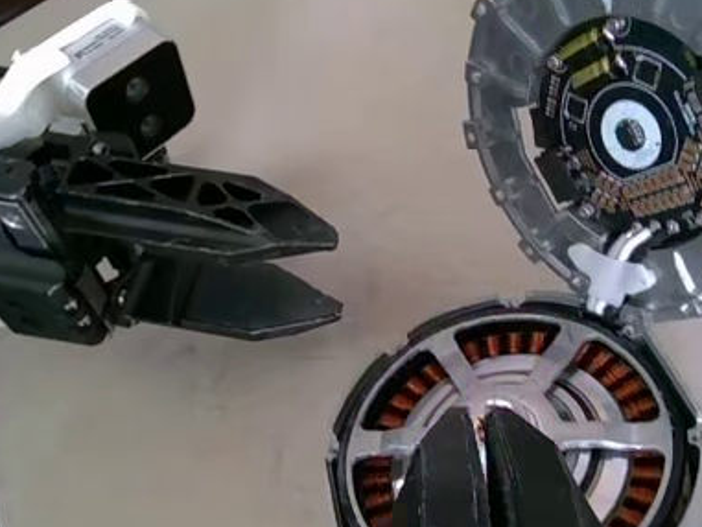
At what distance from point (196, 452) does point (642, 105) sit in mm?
174

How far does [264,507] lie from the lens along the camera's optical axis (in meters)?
0.216

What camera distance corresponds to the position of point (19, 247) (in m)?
0.204

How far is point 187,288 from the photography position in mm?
235

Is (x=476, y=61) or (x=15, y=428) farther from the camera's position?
(x=15, y=428)

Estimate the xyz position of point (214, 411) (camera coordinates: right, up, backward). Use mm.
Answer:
(-46, -51, -250)

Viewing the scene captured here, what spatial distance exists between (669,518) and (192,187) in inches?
5.70

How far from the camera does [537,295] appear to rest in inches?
7.24

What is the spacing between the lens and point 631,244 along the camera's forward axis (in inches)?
6.31

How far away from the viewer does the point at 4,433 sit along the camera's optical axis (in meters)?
0.288

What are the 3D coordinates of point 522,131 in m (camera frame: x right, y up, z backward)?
(0.040, 0.030, -0.170)

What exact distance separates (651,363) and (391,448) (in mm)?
64

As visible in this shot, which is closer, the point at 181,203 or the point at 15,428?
the point at 181,203

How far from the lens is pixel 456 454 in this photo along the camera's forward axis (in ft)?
0.266

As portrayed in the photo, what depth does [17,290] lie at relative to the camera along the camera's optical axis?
0.205 metres

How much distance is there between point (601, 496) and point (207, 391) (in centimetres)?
14.8

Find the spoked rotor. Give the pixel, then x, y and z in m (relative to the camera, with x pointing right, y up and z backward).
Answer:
[608, 433], at (0.058, -0.038, -0.158)

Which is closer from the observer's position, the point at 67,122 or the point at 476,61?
the point at 476,61
